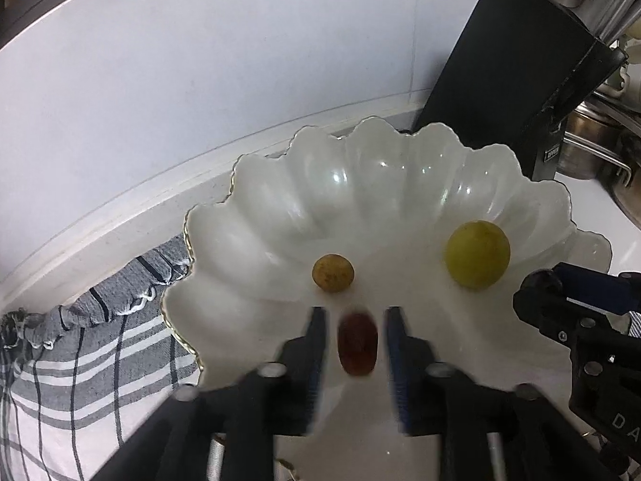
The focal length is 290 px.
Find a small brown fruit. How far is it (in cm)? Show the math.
Position in the image: (333, 272)
Opposite edges: (318, 259), (348, 288)
Size in the image = √((348 − 318)² + (288 − 259)²) = 42 px
Actual size ≈ 2.9 cm
Distance from the camera = focal length × actual size ÷ size in the image = 290 × 2.9 ÷ 42 = 20.0 cm
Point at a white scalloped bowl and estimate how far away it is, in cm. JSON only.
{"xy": [273, 212], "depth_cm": 22.1}
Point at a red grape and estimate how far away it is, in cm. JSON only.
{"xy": [357, 343], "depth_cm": 11.5}
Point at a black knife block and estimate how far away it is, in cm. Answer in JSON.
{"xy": [511, 74], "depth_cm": 19.7}
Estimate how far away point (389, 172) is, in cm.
25.9
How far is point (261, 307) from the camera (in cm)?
18.3
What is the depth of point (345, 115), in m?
0.305
